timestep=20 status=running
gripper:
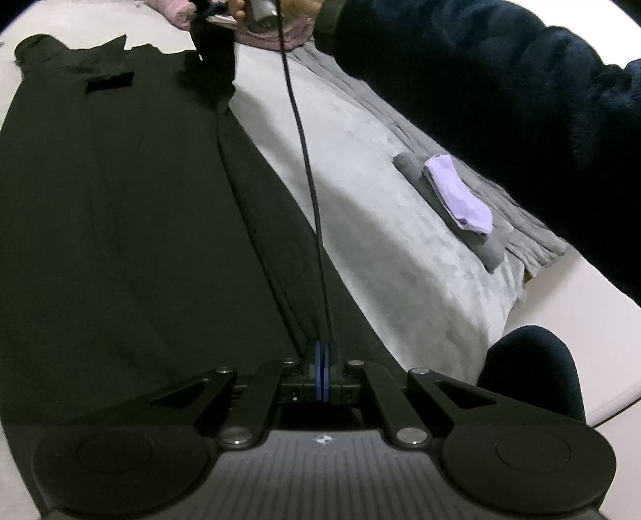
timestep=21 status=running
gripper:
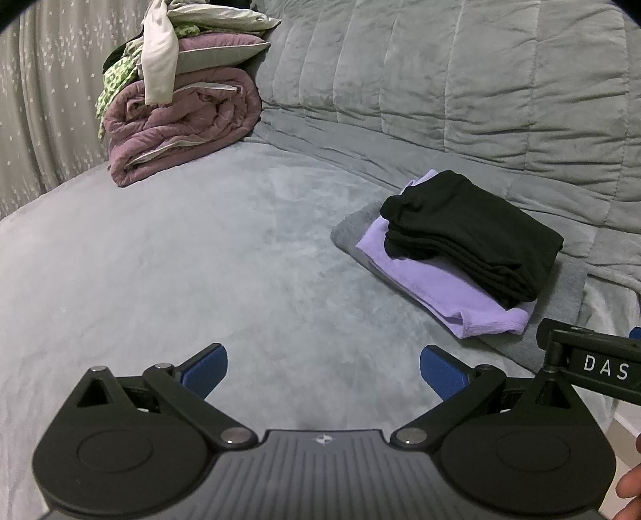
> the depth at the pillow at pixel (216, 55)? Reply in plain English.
Approximately 69.3 centimetres.
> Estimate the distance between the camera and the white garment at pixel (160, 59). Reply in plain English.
57.0 centimetres or so.
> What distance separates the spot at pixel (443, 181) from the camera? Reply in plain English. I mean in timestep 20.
51.8 centimetres.
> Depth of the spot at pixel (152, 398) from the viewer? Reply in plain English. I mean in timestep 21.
7.8 centimetres or so.
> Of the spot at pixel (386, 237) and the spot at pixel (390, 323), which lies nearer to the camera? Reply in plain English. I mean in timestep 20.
The spot at pixel (390, 323) is the nearer one.
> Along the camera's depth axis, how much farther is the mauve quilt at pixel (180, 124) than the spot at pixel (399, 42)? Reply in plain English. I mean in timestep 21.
That's about 35.6 centimetres.
